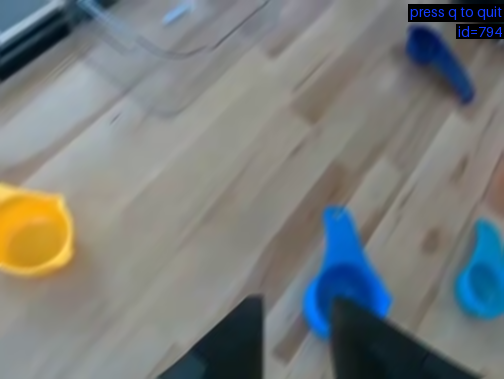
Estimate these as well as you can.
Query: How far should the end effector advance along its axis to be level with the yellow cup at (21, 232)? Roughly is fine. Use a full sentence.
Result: Ignoring sideways offset, the yellow cup at (21, 232) is ahead of the fingertips along the tool axis by 27 cm.
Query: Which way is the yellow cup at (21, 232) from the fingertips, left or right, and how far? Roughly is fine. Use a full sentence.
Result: The side offset from the fingertips to the yellow cup at (21, 232) works out to 23 cm left.
